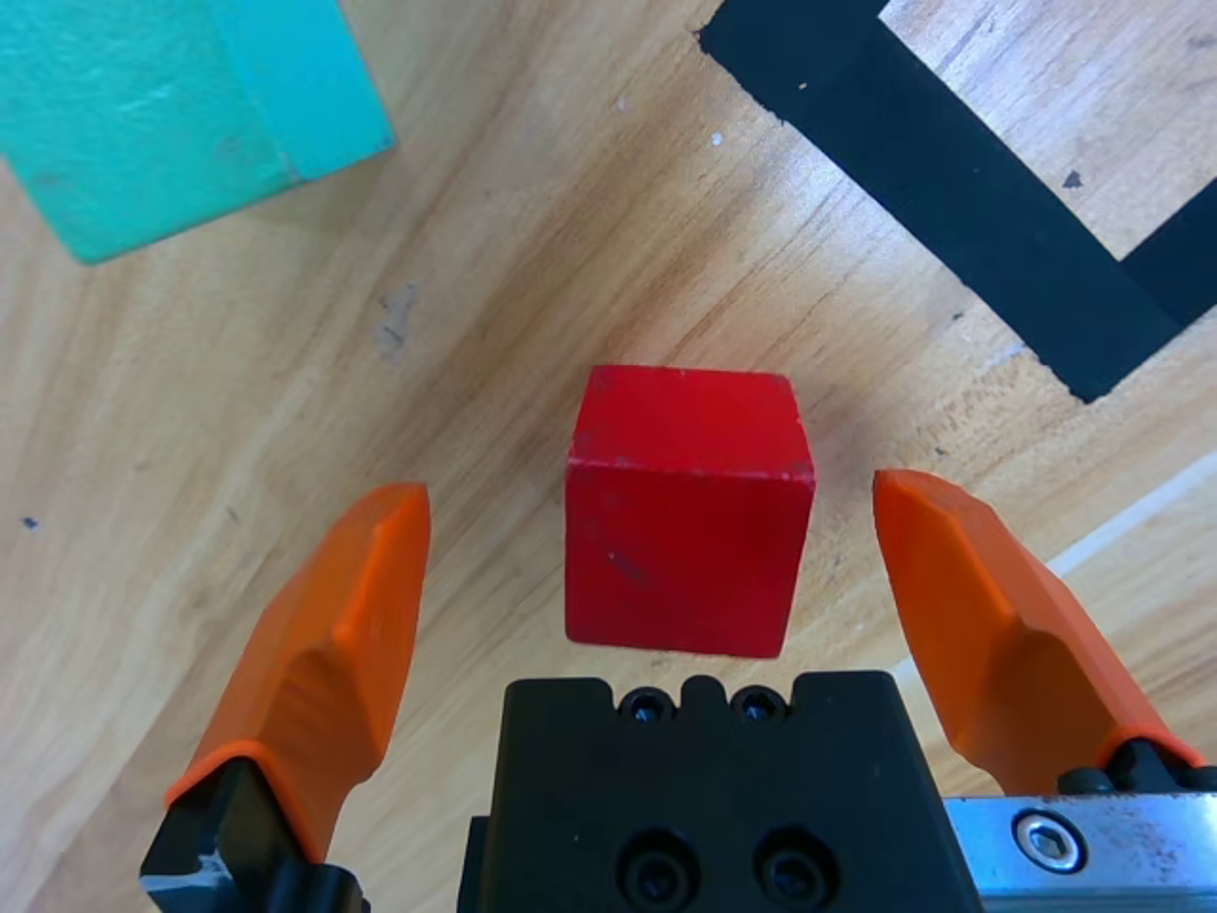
- width check, the red cube vs 2.6 in: is it wider
= No
- What's the depth of the red cube in this frame (inches)? A rough figure will do.
= 5
